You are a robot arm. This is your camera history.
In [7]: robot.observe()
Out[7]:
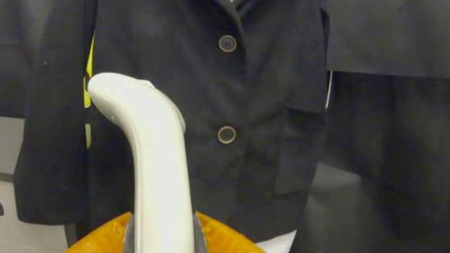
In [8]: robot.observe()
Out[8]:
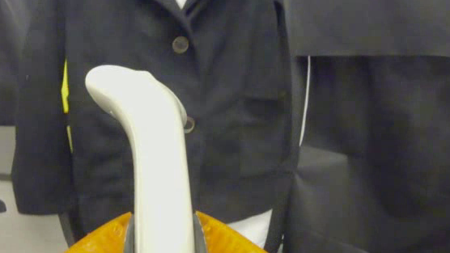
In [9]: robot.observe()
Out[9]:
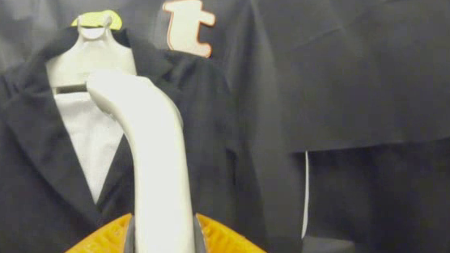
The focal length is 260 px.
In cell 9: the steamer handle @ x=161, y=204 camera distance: 11.7 cm
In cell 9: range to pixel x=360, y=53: 58.5 cm
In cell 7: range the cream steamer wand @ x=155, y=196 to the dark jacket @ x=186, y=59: 22.3 cm
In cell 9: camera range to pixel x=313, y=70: 74.2 cm
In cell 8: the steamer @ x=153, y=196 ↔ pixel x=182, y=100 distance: 25.4 cm
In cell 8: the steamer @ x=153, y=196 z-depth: 11.9 cm
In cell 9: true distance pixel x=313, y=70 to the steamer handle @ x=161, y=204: 73.1 cm
